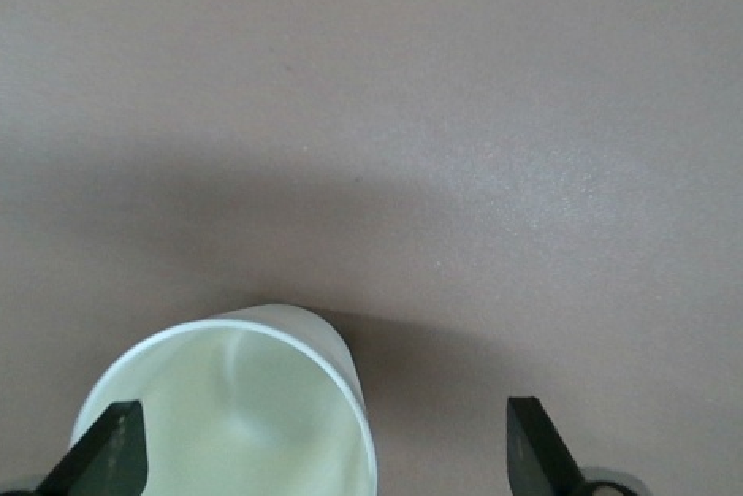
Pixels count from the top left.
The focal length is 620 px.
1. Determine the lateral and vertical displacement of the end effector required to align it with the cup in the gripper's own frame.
Left by 1.0 inches, down by 1.7 inches.
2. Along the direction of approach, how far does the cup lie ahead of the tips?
1.9 inches.
